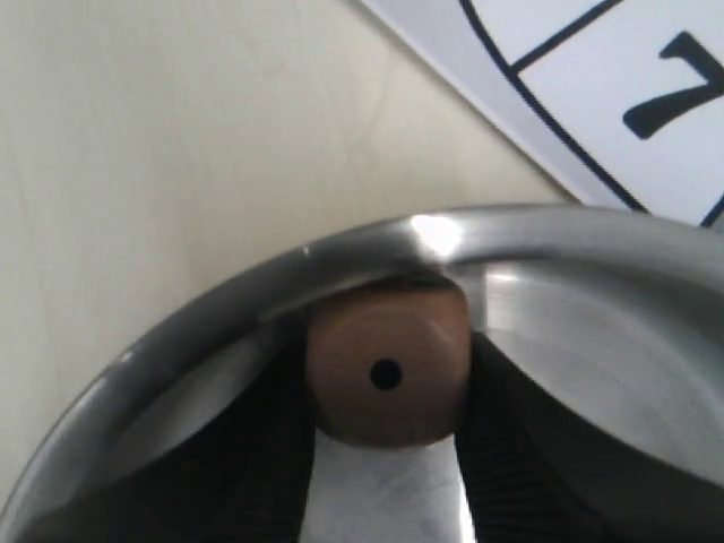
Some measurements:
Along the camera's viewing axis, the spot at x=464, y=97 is 12.1 centimetres out.
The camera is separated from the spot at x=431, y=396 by 9.9 centimetres.
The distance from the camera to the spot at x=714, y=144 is 12.3 centimetres.
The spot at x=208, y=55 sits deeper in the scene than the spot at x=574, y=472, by 5.4 centimetres.
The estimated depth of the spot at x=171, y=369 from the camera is 10.0 centimetres.
